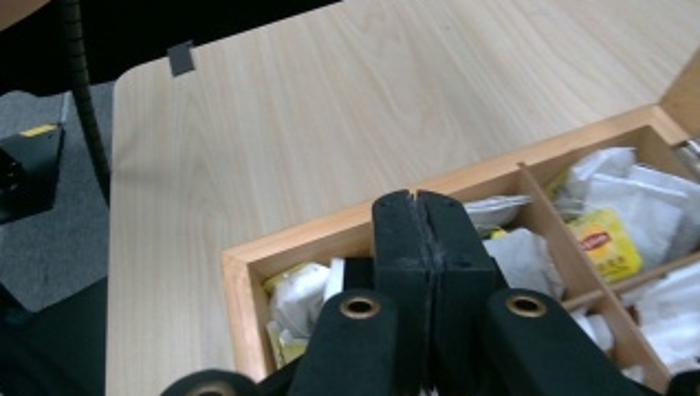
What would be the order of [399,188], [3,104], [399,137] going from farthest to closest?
[3,104] → [399,137] → [399,188]

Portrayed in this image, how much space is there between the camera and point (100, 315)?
0.367 m

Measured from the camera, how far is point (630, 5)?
39.3 centimetres

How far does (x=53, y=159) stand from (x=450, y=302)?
1.473 metres

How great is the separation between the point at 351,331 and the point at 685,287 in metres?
0.182

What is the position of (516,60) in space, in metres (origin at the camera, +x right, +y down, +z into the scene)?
(0.133, -0.110, 0.376)

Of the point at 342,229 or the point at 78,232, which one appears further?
the point at 78,232

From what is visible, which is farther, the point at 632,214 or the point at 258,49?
the point at 258,49

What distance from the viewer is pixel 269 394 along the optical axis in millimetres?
64

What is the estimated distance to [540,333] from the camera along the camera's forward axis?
0.063m

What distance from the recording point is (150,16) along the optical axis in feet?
3.022

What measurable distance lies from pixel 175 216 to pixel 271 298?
143 mm

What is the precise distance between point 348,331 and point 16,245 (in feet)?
4.511

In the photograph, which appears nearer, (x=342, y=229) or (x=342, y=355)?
(x=342, y=355)

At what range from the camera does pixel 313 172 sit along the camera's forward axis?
1.131 ft

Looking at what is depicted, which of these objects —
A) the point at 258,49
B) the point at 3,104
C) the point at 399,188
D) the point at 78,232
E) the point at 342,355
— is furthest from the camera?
the point at 3,104

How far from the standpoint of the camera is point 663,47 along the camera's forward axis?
1.174 ft

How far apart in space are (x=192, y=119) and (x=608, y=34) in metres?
0.348

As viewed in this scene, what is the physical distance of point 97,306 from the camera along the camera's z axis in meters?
0.374

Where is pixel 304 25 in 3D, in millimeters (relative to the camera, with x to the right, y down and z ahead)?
(-42, -163, 453)

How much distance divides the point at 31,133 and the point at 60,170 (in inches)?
7.99

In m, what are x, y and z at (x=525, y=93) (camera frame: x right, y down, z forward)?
(0.132, -0.079, 0.355)

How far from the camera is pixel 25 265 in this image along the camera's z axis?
1.141m
